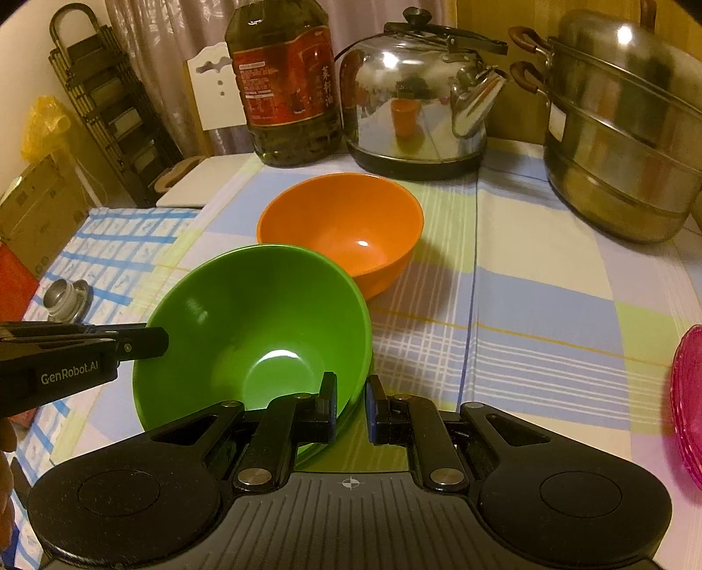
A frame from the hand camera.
Question: So how far away from us is the spot at [385, 322] in this picture? Tell me briefly.
Answer: About 306 mm from the camera.

Question: From the camera's point of view, which is nearer: the spot at [431, 464] or the spot at [77, 285]? Tell me briefly.
Answer: The closer one is the spot at [431, 464].

Question: How far apart are the spot at [385, 322] and the spot at [242, 92] in real space, point to point? Tell me briefly.
Answer: Looks like 406 mm.

